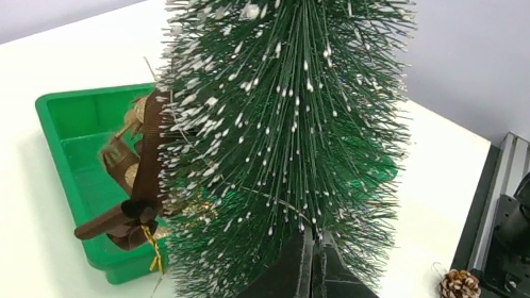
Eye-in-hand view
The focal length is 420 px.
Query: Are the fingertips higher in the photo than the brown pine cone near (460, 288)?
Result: yes
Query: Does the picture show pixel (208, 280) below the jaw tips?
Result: yes
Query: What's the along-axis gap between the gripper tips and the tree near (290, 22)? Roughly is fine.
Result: 4 centimetres
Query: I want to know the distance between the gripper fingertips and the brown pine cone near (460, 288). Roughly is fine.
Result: 39 centimetres
